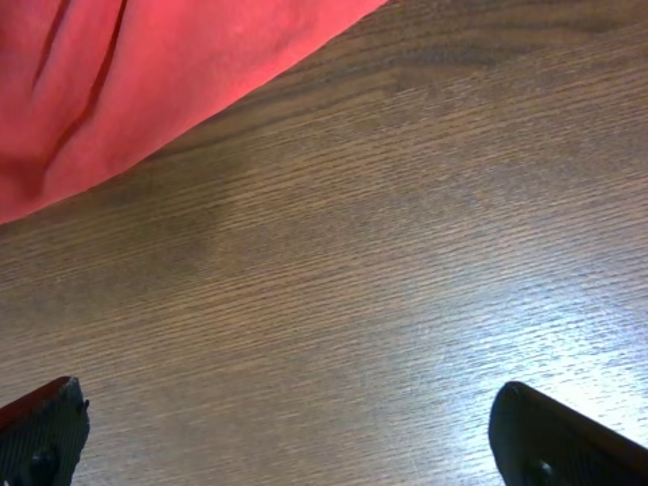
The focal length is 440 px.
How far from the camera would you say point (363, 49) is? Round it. The depth is 20 cm.
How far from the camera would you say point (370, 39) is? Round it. The depth is 20 cm.
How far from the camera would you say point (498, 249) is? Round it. The depth is 21 cm.
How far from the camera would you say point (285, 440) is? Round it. The depth is 21 cm.
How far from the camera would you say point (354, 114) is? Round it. The depth is 20 cm.
